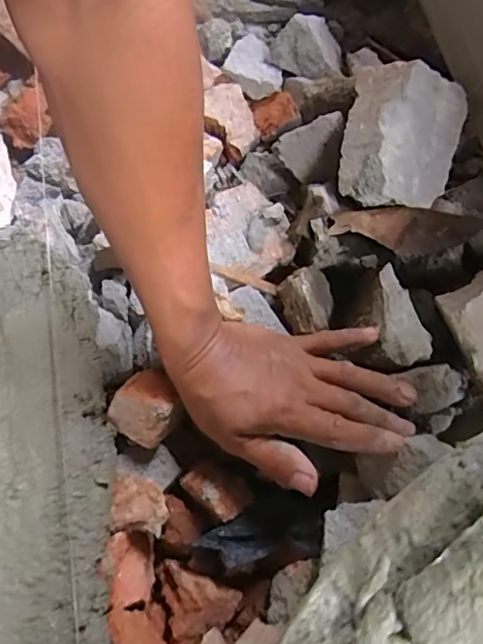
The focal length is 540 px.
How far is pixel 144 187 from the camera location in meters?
0.269

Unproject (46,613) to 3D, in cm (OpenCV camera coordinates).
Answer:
(-11.5, 17.1, 32.6)

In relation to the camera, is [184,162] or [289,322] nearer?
[184,162]

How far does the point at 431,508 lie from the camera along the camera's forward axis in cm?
16.3

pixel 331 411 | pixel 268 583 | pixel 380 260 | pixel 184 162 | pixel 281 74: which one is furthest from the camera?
pixel 281 74

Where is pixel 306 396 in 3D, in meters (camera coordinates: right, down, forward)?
(0.041, 0.047, 0.349)

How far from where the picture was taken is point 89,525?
346mm

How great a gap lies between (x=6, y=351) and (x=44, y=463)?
0.269ft

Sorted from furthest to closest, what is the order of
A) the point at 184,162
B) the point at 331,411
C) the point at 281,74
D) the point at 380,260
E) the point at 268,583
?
the point at 281,74, the point at 380,260, the point at 268,583, the point at 331,411, the point at 184,162

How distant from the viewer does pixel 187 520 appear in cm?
38.4

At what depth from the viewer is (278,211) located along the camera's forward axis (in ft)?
1.492

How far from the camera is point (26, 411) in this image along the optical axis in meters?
0.359

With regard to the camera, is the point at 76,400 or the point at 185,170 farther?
the point at 76,400

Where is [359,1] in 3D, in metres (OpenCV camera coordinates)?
(0.129, -0.350, 0.572)

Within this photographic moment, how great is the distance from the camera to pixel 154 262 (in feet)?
0.996

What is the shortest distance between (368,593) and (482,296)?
254 mm

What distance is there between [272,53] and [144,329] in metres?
0.294

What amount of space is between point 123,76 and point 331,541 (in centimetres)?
29.0

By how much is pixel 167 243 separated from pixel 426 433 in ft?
0.729

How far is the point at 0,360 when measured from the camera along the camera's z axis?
1.209ft

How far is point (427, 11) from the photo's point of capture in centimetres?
49.8

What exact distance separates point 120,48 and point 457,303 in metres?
0.263

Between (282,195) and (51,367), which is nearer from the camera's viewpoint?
(51,367)
